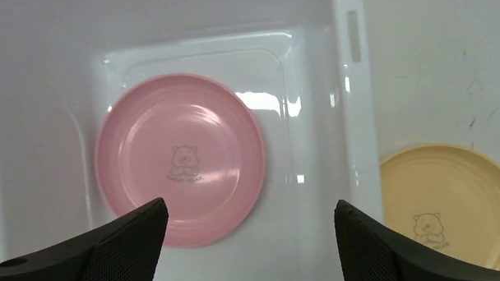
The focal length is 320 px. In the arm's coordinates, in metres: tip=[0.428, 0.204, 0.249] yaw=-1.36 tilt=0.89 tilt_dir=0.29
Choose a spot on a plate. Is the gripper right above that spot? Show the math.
Plate: at (179, 141)
Going straight down, the gripper lands at: (276, 185)
Error right in the image ≈ -0.112 m
Error up in the image ≈ 0.050 m
Image right, in the arm's axes = (cos(yaw), sin(yaw)) = (cos(-1.36), sin(-1.36)) = (0.209, -0.978)
Image up, in the arm's axes = (-sin(yaw), cos(yaw)) = (0.978, 0.209)
Move = error right · image right + error up · image up = -0.112 · (0.209, -0.978) + 0.050 · (0.978, 0.209) = (0.025, 0.120) m
Target = tip + move = (0.428, 0.204) + (0.025, 0.120) = (0.453, 0.324) m
Length of the move = √(0.025² + 0.120²) = 0.123 m
Lined up (within 0.02 m)? 0.123 ≥ 0.02, so no
